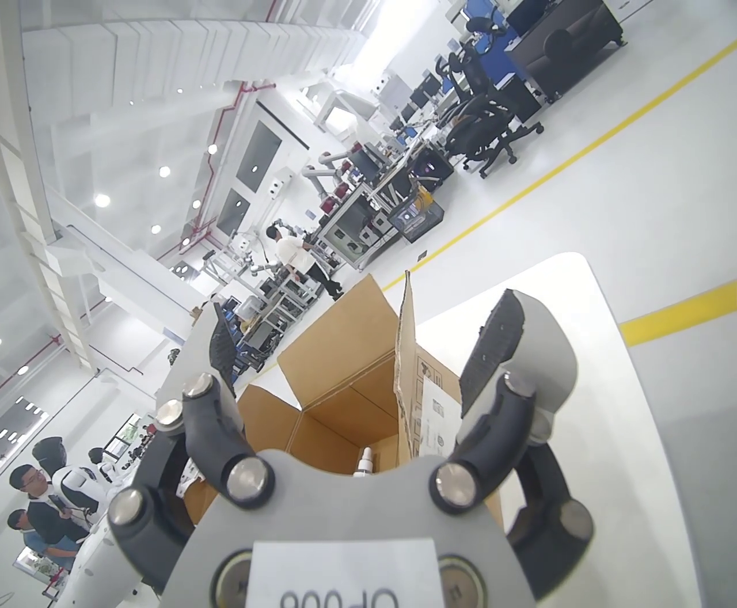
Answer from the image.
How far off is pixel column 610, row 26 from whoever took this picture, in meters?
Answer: 2.018 meters
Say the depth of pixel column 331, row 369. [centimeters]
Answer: 46.3 centimeters
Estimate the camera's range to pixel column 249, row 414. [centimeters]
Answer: 47.6 centimeters
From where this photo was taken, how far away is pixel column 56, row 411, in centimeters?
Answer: 484.6 centimeters
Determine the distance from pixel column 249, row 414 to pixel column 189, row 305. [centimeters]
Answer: 545.7 centimeters
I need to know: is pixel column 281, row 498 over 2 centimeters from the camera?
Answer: yes
